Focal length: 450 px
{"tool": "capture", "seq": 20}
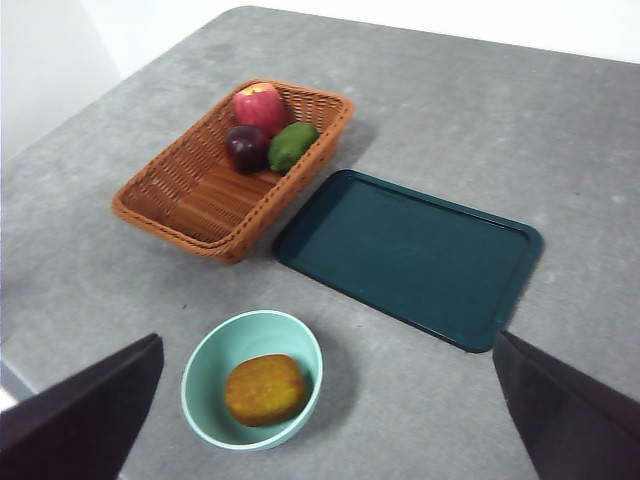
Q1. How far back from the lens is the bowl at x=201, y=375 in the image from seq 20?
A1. 40.4 centimetres

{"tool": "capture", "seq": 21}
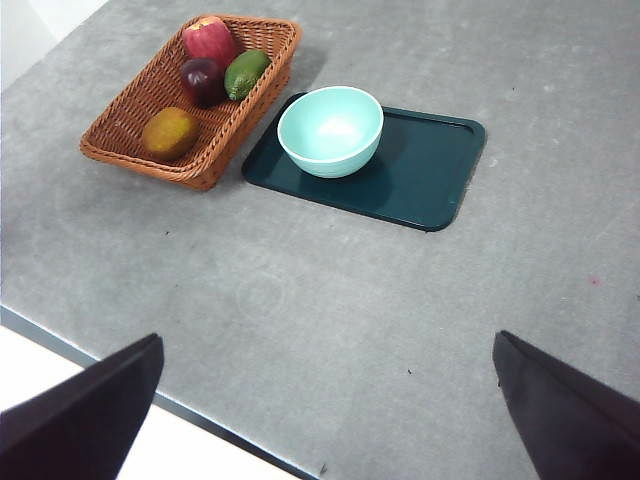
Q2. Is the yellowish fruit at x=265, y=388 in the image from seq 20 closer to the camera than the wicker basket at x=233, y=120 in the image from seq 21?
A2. yes

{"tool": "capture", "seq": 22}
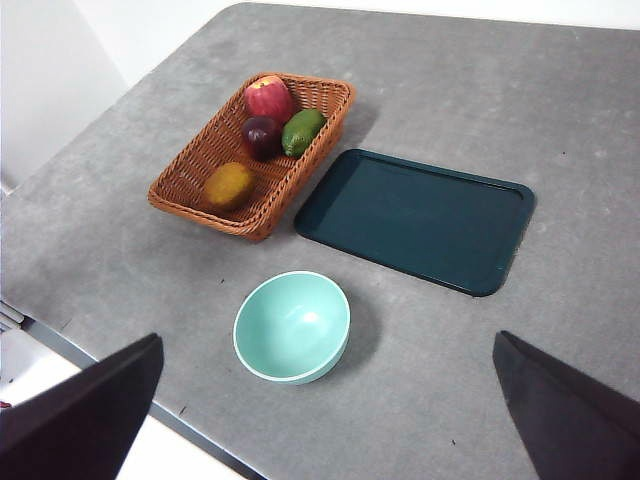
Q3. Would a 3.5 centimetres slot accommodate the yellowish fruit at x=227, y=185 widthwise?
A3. no

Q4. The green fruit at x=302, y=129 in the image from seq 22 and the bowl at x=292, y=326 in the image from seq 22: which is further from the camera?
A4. the green fruit

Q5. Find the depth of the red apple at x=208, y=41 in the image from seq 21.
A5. 62.0 centimetres

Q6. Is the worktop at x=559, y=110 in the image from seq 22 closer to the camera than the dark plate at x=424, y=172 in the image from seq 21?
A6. no

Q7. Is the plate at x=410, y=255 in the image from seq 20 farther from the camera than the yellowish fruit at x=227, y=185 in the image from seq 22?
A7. no

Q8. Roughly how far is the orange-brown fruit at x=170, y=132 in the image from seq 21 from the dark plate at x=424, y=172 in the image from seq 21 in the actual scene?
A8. 30.7 centimetres

